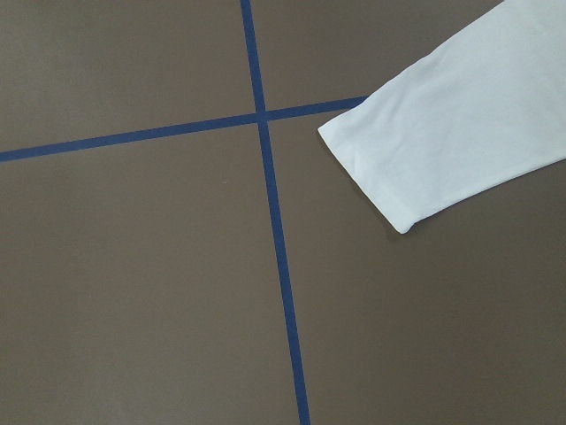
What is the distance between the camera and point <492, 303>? 390 millimetres.
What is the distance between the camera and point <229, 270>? 401 millimetres.
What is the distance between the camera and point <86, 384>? 401 millimetres.
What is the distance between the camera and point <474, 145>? 399 millimetres.
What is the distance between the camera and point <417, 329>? 391 millimetres.
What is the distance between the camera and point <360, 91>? 407 millimetres.
